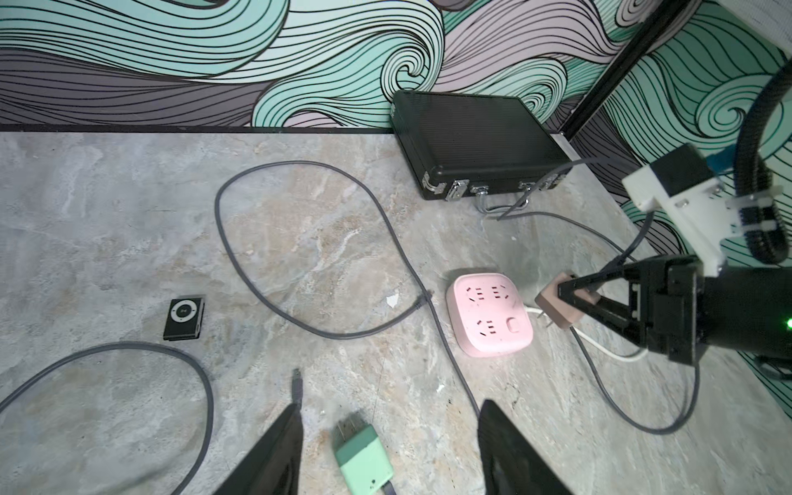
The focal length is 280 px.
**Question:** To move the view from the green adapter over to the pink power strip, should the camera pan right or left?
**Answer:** right

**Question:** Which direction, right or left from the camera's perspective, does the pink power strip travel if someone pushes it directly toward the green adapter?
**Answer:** left

